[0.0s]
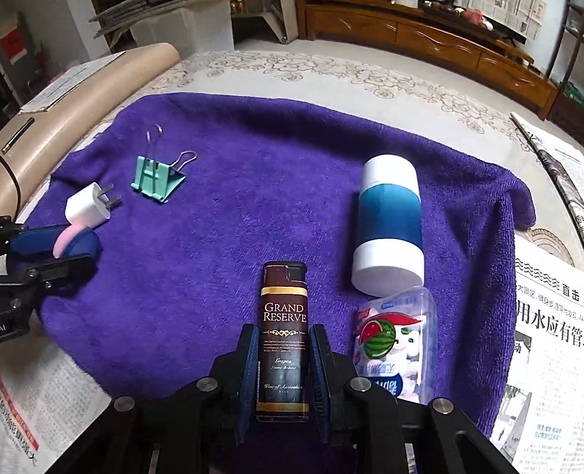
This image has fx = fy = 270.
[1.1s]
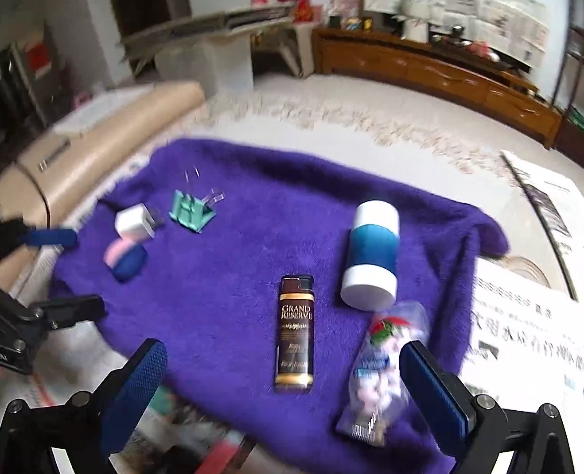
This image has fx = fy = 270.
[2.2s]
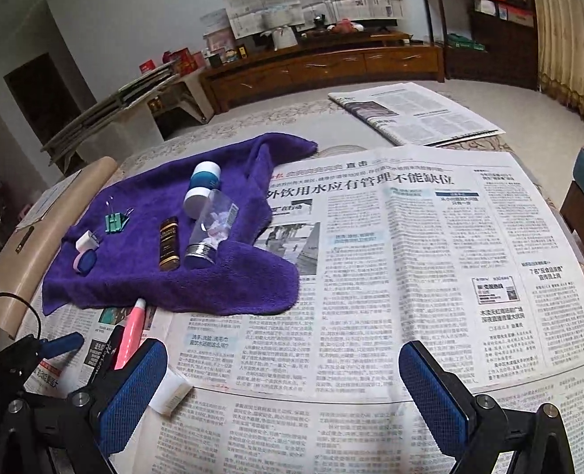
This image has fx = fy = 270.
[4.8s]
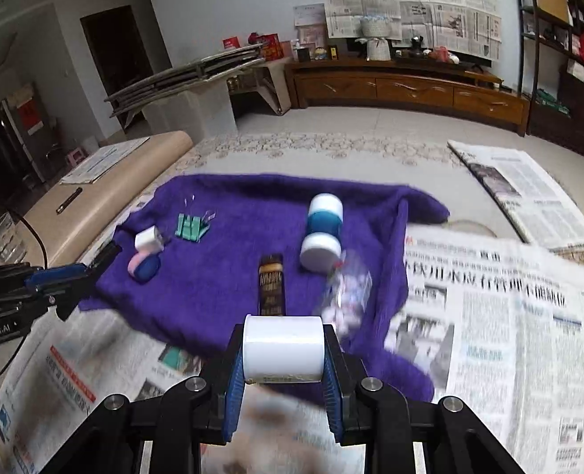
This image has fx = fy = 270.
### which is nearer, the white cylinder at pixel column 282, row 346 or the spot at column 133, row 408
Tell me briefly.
The nearer one is the spot at column 133, row 408.

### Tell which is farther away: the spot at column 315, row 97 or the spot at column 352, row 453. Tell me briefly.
The spot at column 315, row 97 is deeper.

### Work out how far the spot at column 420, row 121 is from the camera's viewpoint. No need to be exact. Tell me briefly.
It's roughly 156 cm from the lens.

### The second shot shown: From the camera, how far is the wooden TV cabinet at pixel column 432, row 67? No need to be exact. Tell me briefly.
137 cm from the camera.

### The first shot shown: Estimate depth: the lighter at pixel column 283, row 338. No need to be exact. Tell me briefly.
I'd estimate 11 cm.

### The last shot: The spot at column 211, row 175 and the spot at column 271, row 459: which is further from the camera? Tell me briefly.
The spot at column 211, row 175 sits farther back.

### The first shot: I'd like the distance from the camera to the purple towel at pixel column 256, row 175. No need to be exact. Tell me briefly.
Looks like 19 cm.

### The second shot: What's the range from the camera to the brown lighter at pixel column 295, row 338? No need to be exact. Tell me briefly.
Roughly 16 cm.

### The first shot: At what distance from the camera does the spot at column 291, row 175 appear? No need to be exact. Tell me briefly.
19 cm from the camera.

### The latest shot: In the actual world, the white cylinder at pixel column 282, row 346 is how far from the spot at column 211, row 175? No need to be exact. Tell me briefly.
Estimated: 32 cm.

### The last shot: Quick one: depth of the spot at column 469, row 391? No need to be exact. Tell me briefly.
It's roughly 15 cm from the lens.

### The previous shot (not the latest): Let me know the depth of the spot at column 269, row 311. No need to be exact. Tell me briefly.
Somewhere near 20 cm.

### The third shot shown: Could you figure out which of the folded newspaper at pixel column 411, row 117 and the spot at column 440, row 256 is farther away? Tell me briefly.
Farther: the folded newspaper at pixel column 411, row 117

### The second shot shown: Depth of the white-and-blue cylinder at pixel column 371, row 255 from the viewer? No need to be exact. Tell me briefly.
I'd say 17 cm.

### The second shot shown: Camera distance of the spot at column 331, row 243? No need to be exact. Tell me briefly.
Roughly 22 cm from the viewpoint.

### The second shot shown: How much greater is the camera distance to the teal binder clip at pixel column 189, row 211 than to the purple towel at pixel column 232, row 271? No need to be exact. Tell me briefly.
That's about 3 cm.

